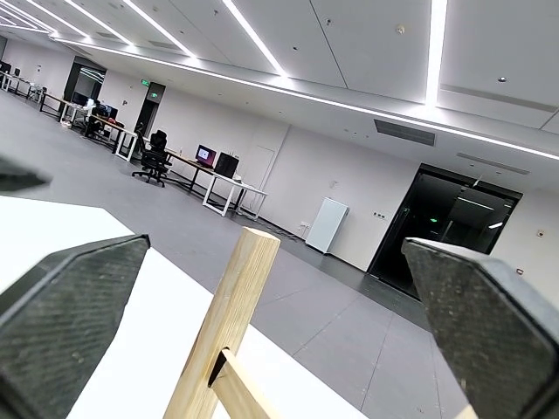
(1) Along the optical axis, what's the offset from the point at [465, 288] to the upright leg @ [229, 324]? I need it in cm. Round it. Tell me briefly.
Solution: Roughly 13 cm farther from the camera.
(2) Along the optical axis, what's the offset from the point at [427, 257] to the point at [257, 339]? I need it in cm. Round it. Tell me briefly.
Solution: Roughly 41 cm farther from the camera.
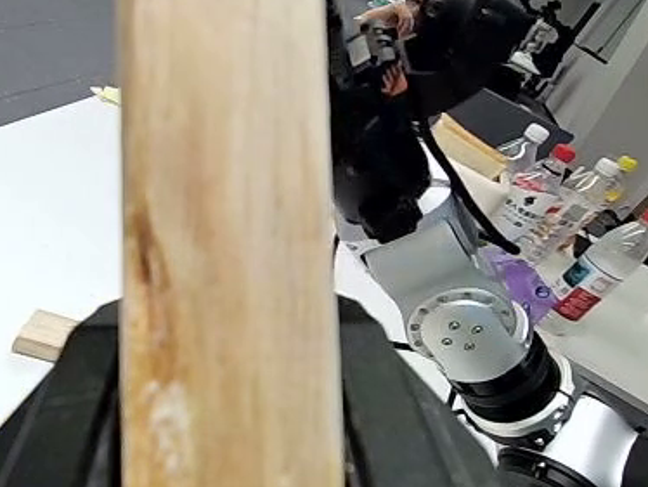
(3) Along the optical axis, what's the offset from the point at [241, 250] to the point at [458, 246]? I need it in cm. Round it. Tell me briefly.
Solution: Roughly 23 cm farther from the camera.
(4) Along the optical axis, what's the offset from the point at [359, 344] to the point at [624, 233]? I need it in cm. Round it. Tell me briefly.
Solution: Roughly 76 cm farther from the camera.
